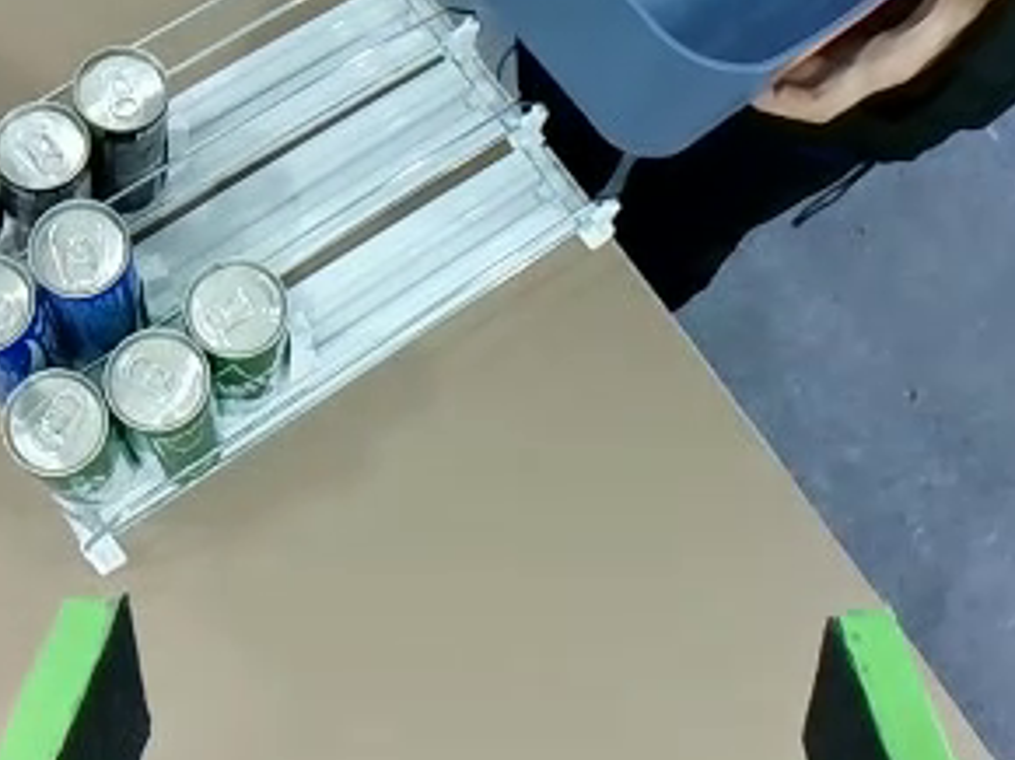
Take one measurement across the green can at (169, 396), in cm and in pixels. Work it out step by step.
Real span ~ 4.9 cm
Edge pixels: (133, 433), (205, 361)
Span in pixels = sqrt((205 - 133)**2 + (433 - 361)**2) = 102 px
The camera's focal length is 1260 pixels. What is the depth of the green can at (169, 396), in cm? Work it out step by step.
Depth = focal length * real span / span in pixels = 1260 * 4.9 / 102 = 60.5 cm
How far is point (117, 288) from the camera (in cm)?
61.3
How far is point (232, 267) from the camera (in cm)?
62.1
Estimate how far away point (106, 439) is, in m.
0.59
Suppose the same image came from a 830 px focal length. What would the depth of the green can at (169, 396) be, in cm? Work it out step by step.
Depth = focal length * real span / span in pixels = 830 * 4.9 / 102 = 39.9 cm
